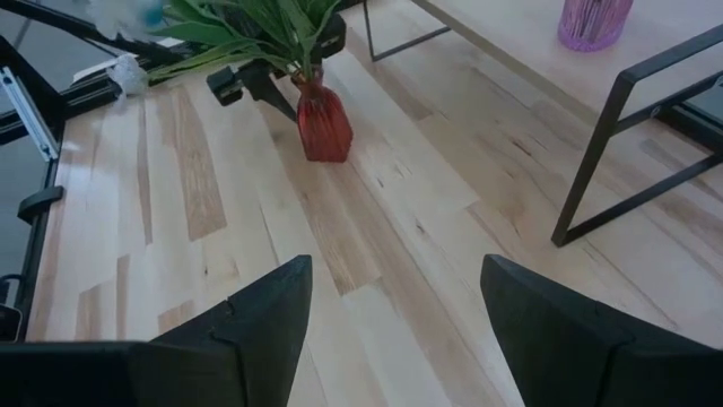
The alignment correction needed for the purple vase at (593, 18) in the gripper frame is 0.154 meters right and 0.090 meters up.
Along the tool axis, the purple vase at (593, 18) sits beyond the tool tip by 0.195 meters.
Ignoring sideways offset, the red vase at (322, 120) is ahead of the fingertips along the gripper's pointing direction by 0.340 meters.
